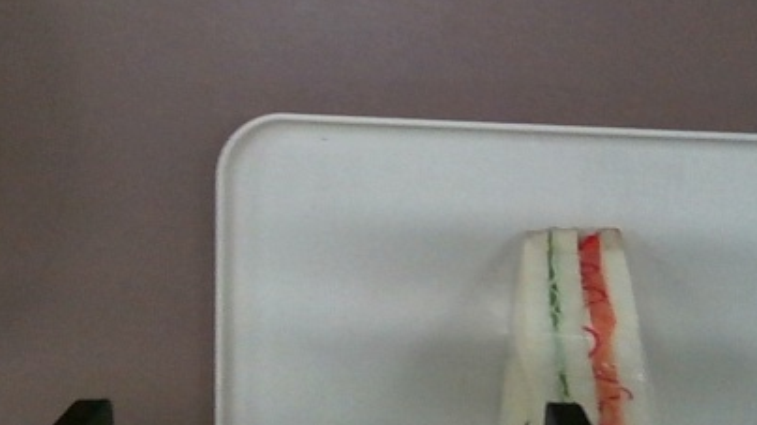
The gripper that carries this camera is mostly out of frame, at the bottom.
does the gripper need to shift right to line up with the sandwich @ (576, 366) Answer: Yes.
What forward distance along the approach axis separates the fingertips from the sandwich @ (576, 366)? Answer: Roughly 14.5 cm ahead of the tips.
